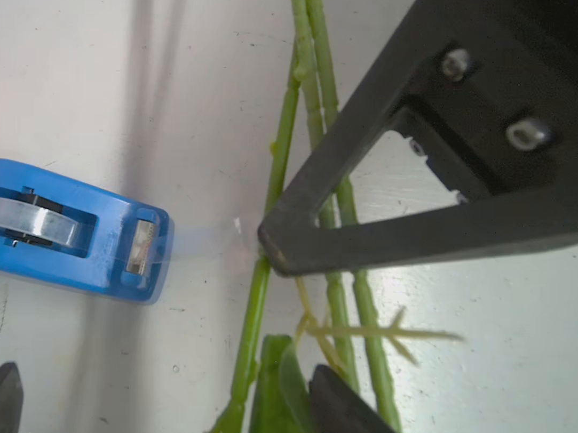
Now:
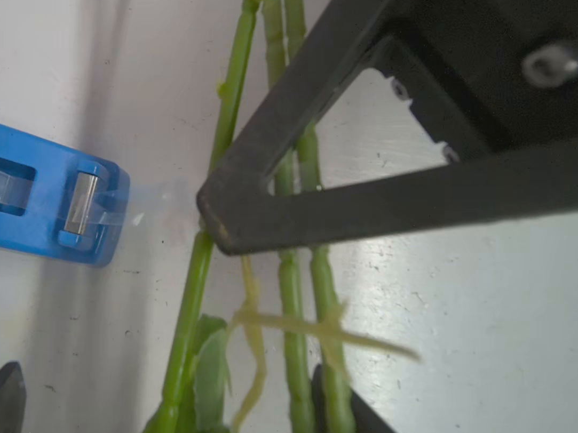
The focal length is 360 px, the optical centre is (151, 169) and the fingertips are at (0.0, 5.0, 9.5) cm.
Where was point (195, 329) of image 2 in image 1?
[261, 344]
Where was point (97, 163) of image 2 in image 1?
[153, 211]
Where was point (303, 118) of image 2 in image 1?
[341, 169]
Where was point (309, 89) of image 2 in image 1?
[345, 148]
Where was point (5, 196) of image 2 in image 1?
[71, 240]
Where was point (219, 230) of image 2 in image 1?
[278, 256]
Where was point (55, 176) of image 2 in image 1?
[114, 222]
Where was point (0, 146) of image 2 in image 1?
[68, 196]
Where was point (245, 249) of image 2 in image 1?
[300, 271]
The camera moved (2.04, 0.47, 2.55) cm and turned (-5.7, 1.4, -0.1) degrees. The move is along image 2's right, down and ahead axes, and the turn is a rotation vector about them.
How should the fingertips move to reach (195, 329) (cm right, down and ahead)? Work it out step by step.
Match in image 1: (261, 344)
Lens distortion: small
Corrected for the turn = (261, 344) rotated by (5.7, -1.4, 0.1) degrees = (247, 301)
Parallax in x = 247 - 195 = 52 px
Pixels from centre = 247 - 151 = 96 px
Depth = (focal length * move right - pixels from centre * move ahead) / parallax = (360 * 2.04 - 96 * 2.55) / 52 = (734.4 - 244.8) / 52 = 489.6 / 52 = 9.4 cm
Right of the camera ~ 1.1 cm
Down from the camera ~ 3.9 cm
Offset = (right, down, depth) - fingertips = (1.1, 3.9, 9.4) - (0.0, 5.0, 9.5) = (1.1, -1.1, -0.1) cm
Would the fingertips close on that exact spot? maybe
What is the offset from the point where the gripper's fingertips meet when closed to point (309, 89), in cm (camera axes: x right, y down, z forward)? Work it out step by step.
Match in image 1: (345, 148)
Lens distortion: small, but non-square pixels can throw off triangulation
Depth ~ 7.7 cm
Right of the camera = (x - centre x) * depth / focal length = (309 - 151) * 7.7 / 360 = 3.4 cm
Down from the camera = (y - centre y) * depth / focal length = (89 - 169) * 7.7 / 360 = -1.7 cm
Offset = (right, down, depth) - fingertips = (3.4, -1.7, 7.7) - (0.0, 5.0, 9.5) = (3.4, -6.7, -1.8) cm
Would the fingertips close on that exact spot? no
